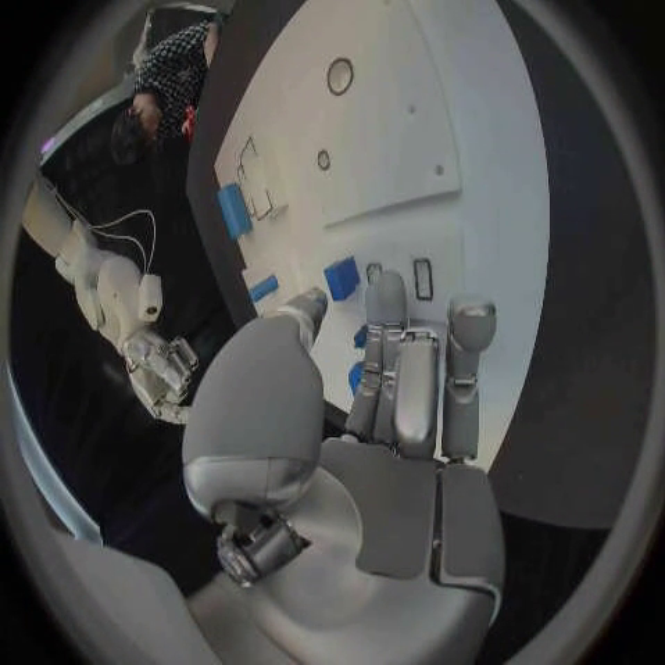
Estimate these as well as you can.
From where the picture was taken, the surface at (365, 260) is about 14.2 cm away.
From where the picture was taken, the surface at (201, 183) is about 31.8 cm away.
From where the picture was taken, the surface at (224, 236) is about 33.4 cm away.
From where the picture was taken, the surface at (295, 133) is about 12.9 cm away.
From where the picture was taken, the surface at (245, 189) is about 20.1 cm away.
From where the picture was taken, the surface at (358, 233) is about 13.7 cm away.
